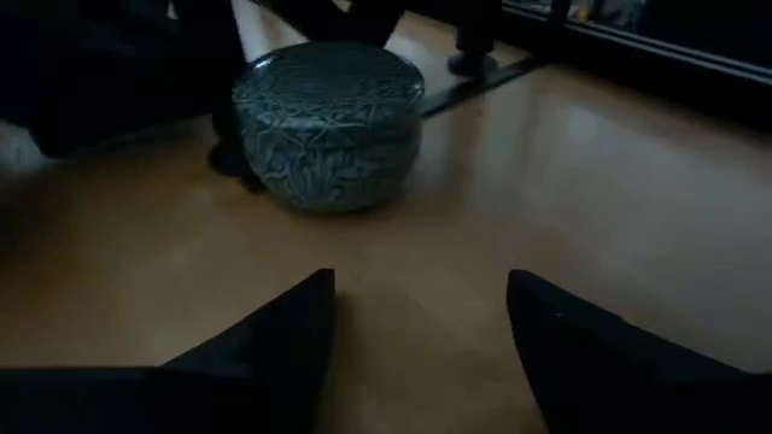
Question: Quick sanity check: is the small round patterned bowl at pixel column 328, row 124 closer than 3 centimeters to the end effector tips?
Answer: no

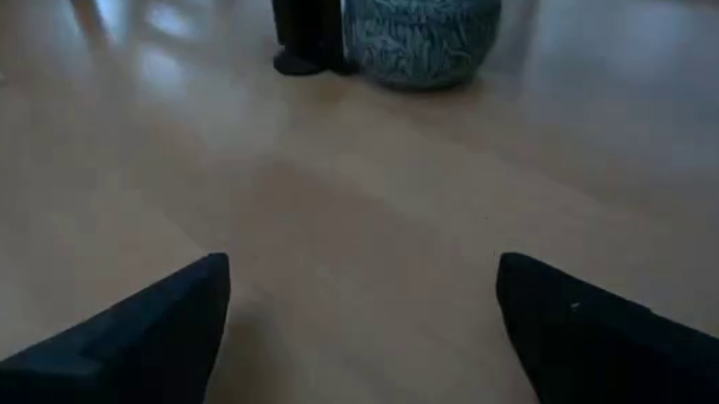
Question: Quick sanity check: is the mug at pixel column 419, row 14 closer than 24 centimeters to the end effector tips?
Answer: yes

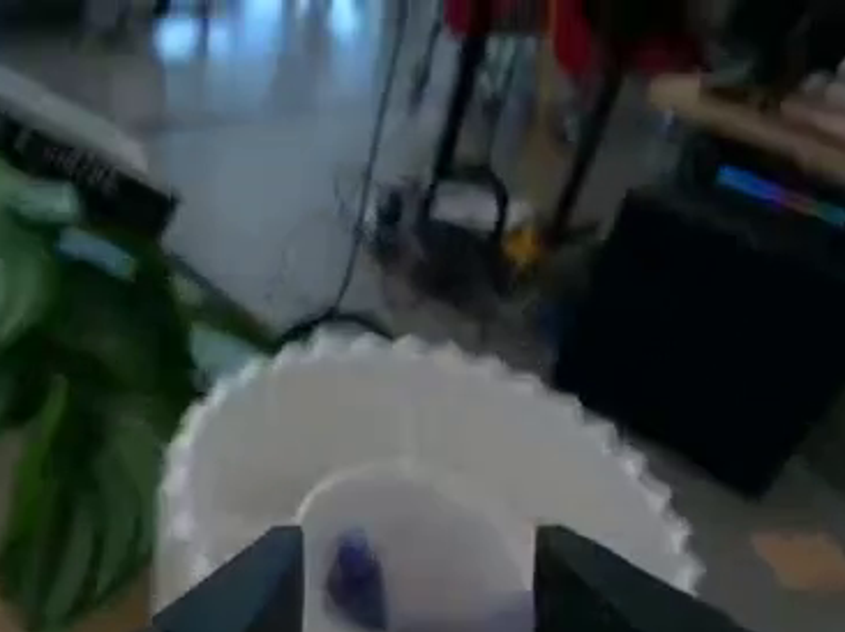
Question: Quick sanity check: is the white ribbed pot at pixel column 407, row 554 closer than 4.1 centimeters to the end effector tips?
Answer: no

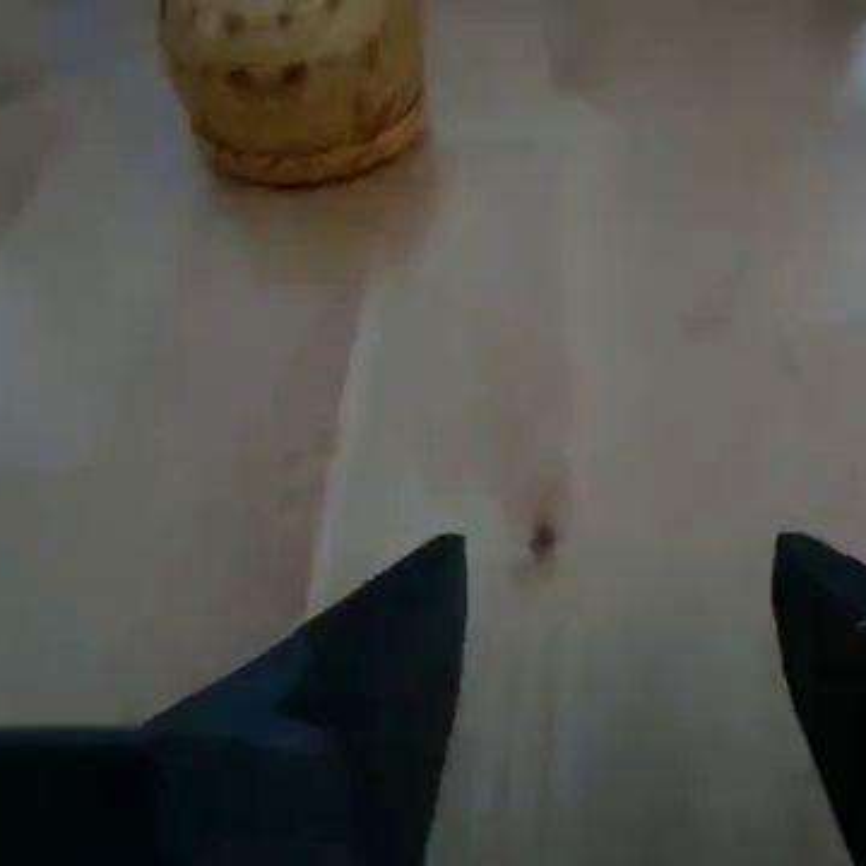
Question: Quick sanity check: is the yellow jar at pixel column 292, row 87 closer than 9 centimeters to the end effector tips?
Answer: no

